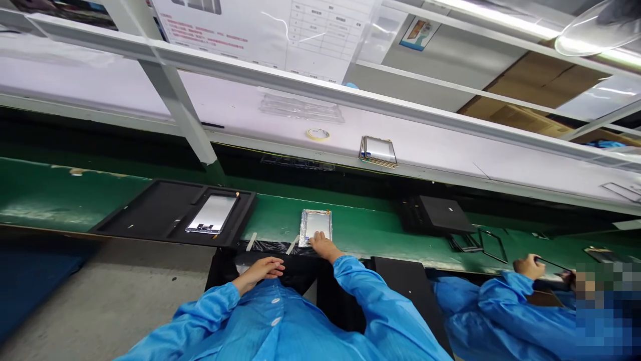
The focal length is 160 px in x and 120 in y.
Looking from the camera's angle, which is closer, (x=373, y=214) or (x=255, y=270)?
(x=255, y=270)

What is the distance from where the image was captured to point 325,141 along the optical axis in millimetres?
569

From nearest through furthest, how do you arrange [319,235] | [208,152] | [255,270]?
1. [255,270]
2. [208,152]
3. [319,235]

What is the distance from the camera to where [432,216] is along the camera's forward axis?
75.4cm

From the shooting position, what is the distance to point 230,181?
915 mm

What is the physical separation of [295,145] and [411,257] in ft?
3.01

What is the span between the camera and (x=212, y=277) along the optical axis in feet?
2.29

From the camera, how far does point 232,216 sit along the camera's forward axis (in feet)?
2.16

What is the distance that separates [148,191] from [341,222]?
0.94 m

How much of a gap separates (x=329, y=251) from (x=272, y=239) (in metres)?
0.29

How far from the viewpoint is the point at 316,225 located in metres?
0.75

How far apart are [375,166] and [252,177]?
758 millimetres

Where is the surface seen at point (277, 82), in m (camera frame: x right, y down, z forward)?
(-0.064, -0.222, 0.275)

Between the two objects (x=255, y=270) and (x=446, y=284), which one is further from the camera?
(x=446, y=284)

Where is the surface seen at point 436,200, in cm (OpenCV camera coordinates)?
(66.0, 16.8, 83.4)

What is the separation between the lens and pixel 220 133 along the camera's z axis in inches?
19.09

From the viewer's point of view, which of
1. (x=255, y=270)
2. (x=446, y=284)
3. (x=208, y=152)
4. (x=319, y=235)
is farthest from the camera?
(x=446, y=284)

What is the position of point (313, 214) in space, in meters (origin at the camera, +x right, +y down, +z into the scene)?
(0.003, 0.247, 0.780)

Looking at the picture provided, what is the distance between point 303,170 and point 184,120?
73.1 cm

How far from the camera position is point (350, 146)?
1.895ft

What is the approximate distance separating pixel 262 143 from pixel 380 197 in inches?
38.48

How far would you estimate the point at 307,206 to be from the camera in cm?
87.8
